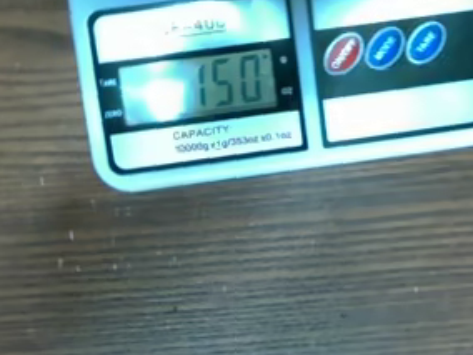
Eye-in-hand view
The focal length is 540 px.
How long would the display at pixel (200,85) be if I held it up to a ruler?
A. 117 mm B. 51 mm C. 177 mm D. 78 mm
B
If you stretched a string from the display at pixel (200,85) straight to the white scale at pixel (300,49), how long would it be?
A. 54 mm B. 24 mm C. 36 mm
C
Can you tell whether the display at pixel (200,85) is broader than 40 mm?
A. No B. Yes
A
